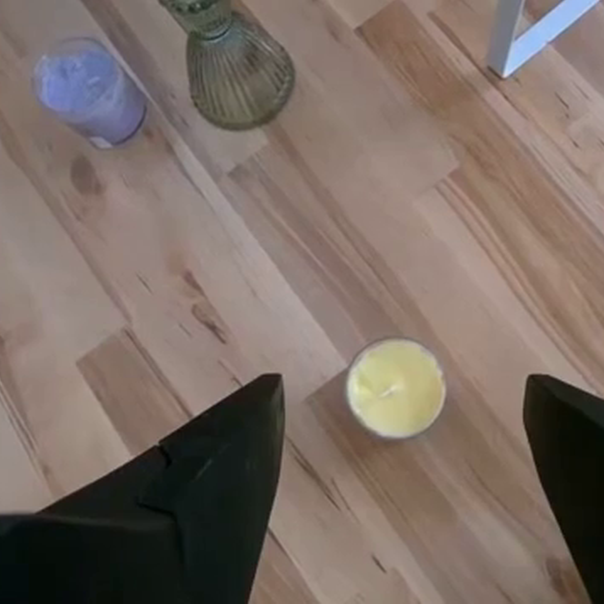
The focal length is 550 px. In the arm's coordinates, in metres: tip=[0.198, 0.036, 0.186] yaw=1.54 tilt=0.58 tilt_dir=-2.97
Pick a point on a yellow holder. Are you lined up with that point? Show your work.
Yellow holder: at (397, 388)
Going straight down, the gripper lands at: (429, 407)
Offset right in the image ≈ -0.015 m
Offset up in the image ≈ 0.009 m
Image right, in the arm's axes = (cos(yaw), sin(yaw)) = (cos(1.54), sin(1.54)) = (0.031, 1.000)
Image up, in the arm's axes = (-sin(yaw), cos(yaw)) = (-1.000, 0.031)
Move = offset right × image right + offset up × image up = -0.015 × (0.031, 1.000) + 0.009 × (-1.000, 0.031) = (-0.009, -0.015) m
New position = tip + move = (0.198, 0.036) + (-0.009, -0.015) = (0.189, 0.021) m
Distance to move = √((-0.009)² + (-0.015)²) = 0.017 m
Lined up (within 0.02 m)? 0.017 < 0.02, so yes
